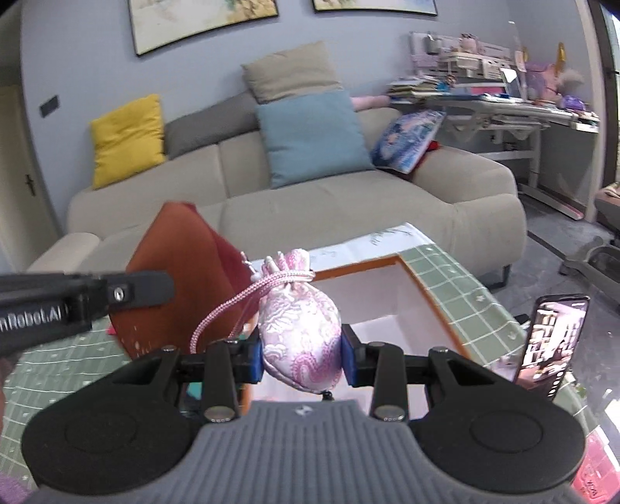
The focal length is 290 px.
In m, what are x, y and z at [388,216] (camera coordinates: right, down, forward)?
(0.230, -0.124, 0.774)

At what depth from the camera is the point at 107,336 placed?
0.522 meters

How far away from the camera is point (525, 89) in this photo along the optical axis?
1126 mm

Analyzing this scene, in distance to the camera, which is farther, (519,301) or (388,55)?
(388,55)

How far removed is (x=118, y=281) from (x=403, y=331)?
37.7 centimetres

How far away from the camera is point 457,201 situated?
2.687 feet

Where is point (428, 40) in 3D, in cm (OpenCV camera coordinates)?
(69.1, -123.8, 116.0)

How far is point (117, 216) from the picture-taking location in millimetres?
1211

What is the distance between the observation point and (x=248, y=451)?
0.045 metres

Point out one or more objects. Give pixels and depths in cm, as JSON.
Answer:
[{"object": "picture frames", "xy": [201, 23], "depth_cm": 102.3}]

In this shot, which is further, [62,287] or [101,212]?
[101,212]

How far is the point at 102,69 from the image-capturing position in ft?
3.358

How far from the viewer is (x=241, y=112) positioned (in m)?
1.211

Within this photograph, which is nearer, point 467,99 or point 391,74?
point 467,99

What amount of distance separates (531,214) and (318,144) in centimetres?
139.9

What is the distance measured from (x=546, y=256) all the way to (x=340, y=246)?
1.127 meters

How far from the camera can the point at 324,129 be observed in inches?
44.48

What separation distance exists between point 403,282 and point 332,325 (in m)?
0.293
